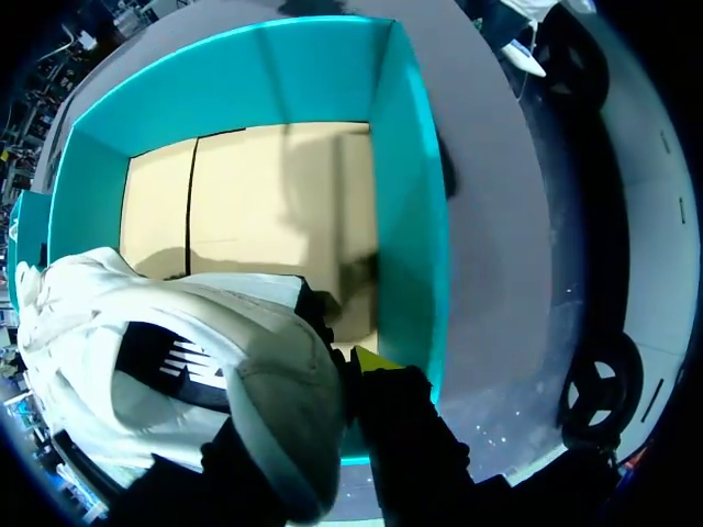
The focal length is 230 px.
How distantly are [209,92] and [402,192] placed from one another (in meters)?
0.206

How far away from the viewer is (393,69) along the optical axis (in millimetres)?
122

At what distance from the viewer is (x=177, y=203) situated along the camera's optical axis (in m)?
0.221

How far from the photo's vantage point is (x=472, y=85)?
242 millimetres

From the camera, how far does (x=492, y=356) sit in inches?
9.80

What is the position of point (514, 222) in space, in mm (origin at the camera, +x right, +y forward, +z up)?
(227, 247, 54)

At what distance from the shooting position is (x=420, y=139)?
0.107 meters

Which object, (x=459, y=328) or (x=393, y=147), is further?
(x=459, y=328)

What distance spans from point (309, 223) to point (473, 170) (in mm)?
212

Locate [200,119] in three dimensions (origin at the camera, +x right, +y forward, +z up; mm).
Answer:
(-162, 187, 162)

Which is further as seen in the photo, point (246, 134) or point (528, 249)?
point (528, 249)

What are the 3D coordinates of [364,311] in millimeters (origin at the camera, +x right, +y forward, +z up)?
(20, 236, -50)

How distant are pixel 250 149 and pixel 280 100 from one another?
0.068 m

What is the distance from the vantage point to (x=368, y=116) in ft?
0.723

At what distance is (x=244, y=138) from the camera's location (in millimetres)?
226

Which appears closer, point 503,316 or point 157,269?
point 157,269

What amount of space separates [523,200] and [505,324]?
6.85 inches

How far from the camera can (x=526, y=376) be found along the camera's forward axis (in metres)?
0.254

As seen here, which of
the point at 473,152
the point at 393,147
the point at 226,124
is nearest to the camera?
the point at 393,147

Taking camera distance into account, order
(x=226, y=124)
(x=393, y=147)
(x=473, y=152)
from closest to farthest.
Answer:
(x=393, y=147) < (x=226, y=124) < (x=473, y=152)

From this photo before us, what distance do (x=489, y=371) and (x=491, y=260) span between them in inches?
6.04

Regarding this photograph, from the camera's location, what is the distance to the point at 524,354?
252 mm

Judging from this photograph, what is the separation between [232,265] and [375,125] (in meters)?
0.207
